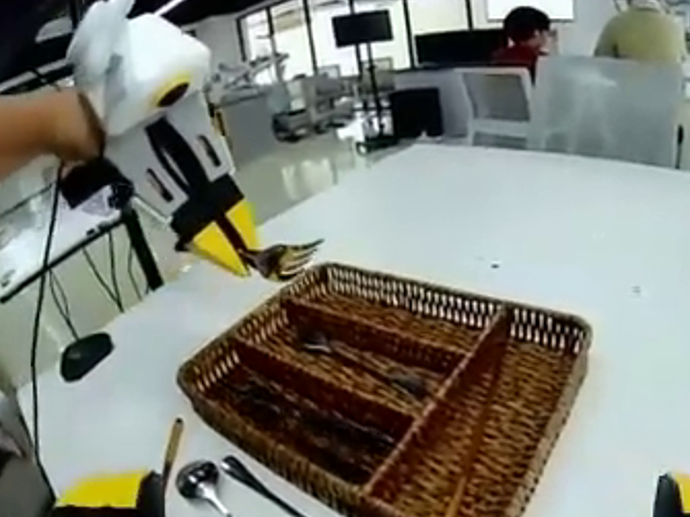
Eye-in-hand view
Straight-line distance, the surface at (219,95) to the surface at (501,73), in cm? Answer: 456.7 centimeters
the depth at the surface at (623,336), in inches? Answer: 16.2 inches
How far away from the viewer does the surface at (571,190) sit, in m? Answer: 0.815 meters
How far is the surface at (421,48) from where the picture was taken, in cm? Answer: 470.5 centimeters
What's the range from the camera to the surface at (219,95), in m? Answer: 5.457 meters
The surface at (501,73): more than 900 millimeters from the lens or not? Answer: Yes
